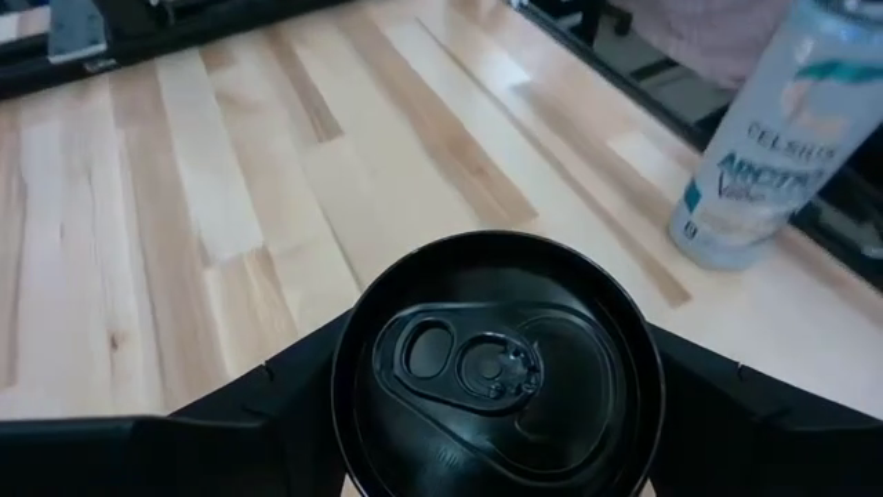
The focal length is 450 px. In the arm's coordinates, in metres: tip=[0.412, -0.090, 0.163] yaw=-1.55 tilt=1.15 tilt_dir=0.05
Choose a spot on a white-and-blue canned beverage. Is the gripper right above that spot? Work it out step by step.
White-and-blue canned beverage: pixel (805, 115)
Going straight down, the gripper lands at: (486, 331)
Offset right in the image ~ 0.148 m
Offset up in the image ~ 0.117 m
Image right, in the arm's axes = (cos(yaw), sin(yaw)) = (cos(-1.55), sin(-1.55)) = (0.021, -1.000)
Image up, in the arm's axes = (-sin(yaw), cos(yaw)) = (1.000, 0.021)
Move = offset right * image right + offset up * image up = 0.148 * (0.021, -1.000) + 0.117 * (1.000, 0.021) = (0.120, -0.146) m
New position = tip + move = (0.412, -0.090) + (0.120, -0.146) = (0.532, -0.236) m
Length of the move = sqrt(0.120**2 + (-0.146)**2) = 0.189 m
Lined up (within 0.02 m)? 0.189 >= 0.02, so no
